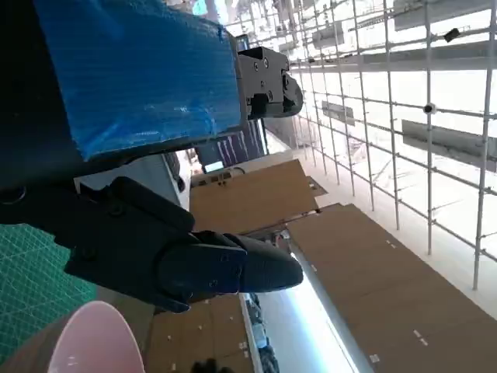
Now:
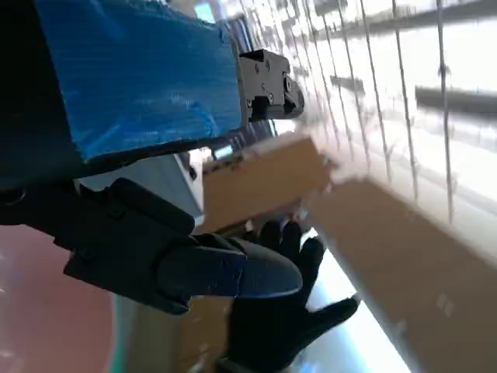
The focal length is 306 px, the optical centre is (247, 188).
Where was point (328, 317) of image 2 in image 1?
moved
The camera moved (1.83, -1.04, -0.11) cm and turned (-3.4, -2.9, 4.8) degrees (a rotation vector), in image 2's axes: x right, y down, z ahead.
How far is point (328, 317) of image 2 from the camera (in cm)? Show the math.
Same point in image 1: it moved, so can't triangulate
Estimated depth: about 32.7 cm
